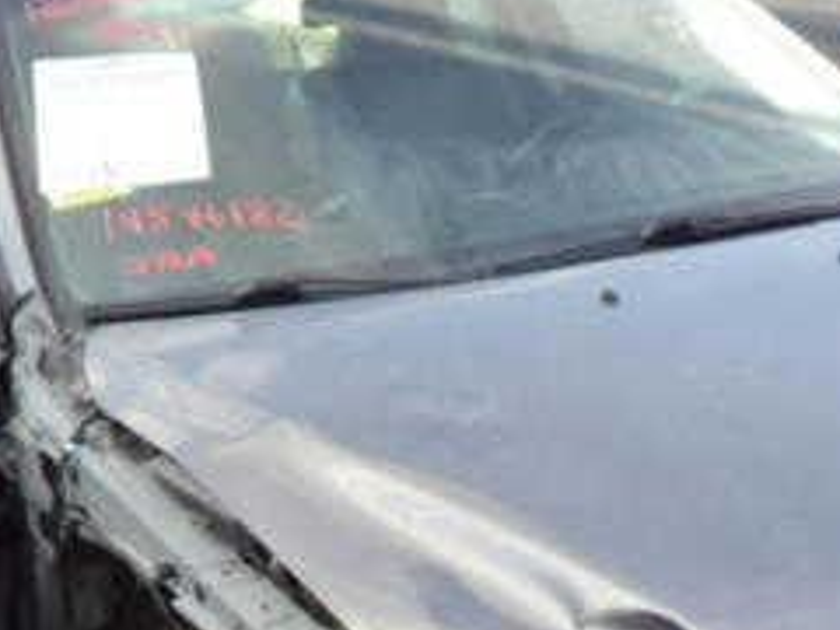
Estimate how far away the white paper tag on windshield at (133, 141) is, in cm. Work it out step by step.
Opposite edges: (33, 129), (207, 129)
True size ≈ 26.2 cm
Size in pixels = 207 - 33 = 174 px
Focal length ≈ 1760 px
Depth = focal length * true size / size in pixels = 1760 * 26.2 / 174 = 265.0 cm
